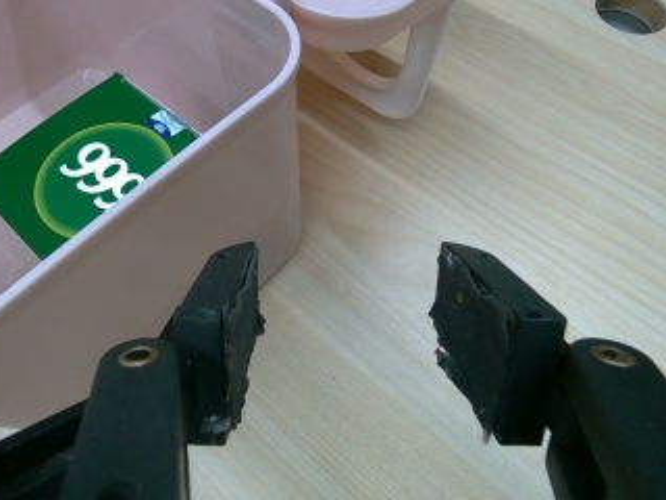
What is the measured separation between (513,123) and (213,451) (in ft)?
0.817

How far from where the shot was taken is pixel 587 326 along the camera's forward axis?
0.229 metres

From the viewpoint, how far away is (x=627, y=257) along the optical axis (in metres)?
0.245

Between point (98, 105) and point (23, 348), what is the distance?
0.378 feet

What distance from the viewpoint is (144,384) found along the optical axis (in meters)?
0.060

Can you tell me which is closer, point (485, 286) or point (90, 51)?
point (485, 286)

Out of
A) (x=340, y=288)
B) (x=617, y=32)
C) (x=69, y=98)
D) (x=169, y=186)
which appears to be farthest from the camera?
(x=617, y=32)

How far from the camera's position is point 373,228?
250mm

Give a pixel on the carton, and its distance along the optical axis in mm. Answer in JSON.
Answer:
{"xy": [92, 165], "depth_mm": 171}

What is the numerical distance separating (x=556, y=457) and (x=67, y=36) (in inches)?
12.87

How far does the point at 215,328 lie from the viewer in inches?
2.78

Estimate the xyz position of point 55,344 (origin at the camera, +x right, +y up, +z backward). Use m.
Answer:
(-0.076, -0.026, -0.120)

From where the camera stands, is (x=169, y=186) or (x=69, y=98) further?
(x=69, y=98)

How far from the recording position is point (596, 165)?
27.1 cm

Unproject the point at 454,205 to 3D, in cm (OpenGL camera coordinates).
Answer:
(6.8, 2.5, -25.7)

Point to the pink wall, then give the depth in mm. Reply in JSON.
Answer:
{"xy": [182, 219], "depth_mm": 132}

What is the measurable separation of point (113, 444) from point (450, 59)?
0.315m

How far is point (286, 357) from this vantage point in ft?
0.717

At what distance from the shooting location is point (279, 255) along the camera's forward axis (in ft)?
0.730
